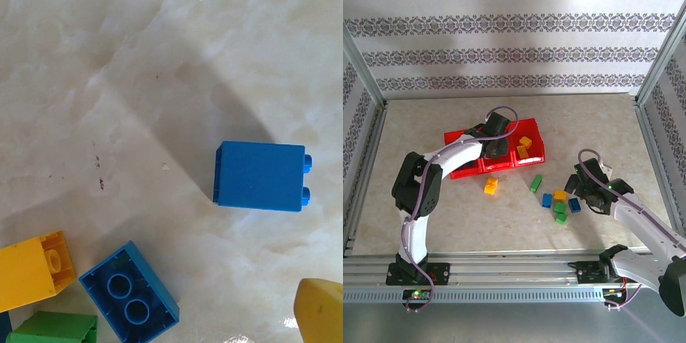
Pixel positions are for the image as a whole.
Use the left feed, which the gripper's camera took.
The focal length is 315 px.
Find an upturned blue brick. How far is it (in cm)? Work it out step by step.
Position in the image: (127, 297)
Edge pixels: (106, 259), (157, 335)
Apparent size = sqrt((157 - 106)^2 + (335 - 259)^2) = 92 px
True size: about 4.8 cm
Depth = focal length * true size / apparent size = 315 * 4.8 / 92 = 16.4 cm
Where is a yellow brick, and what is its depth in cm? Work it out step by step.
Position in the image: (24, 271)
Edge pixels: (16, 243), (35, 301)
Apparent size = sqrt((35 - 16)^2 + (301 - 243)^2) = 61 px
True size: about 3.2 cm
Depth = focal length * true size / apparent size = 315 * 3.2 / 61 = 16.5 cm
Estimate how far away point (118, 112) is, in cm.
19.3
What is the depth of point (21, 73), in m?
0.20
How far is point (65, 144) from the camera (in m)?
0.20
